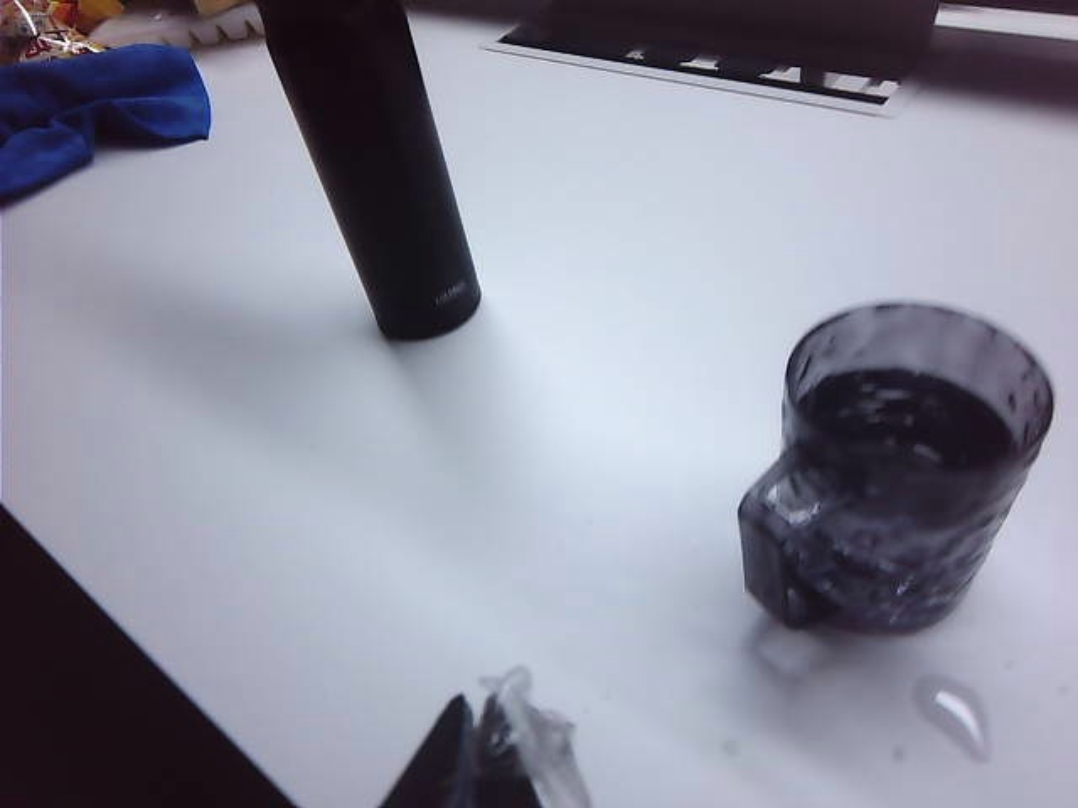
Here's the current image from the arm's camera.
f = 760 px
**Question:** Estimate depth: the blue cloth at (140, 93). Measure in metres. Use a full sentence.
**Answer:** Seen from the camera, the blue cloth at (140, 93) lies at a depth of 0.735 metres.

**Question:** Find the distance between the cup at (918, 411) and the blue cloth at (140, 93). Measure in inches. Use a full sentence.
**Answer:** Going straight from the cup at (918, 411) to the blue cloth at (140, 93) covers 29.8 inches.

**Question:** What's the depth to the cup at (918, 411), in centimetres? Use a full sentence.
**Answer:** The cup at (918, 411) has a depth from the camera of 27.8 centimetres.

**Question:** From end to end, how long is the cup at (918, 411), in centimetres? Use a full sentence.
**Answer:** The real-world length of the cup at (918, 411) comes to approximately 12.0 centimetres.

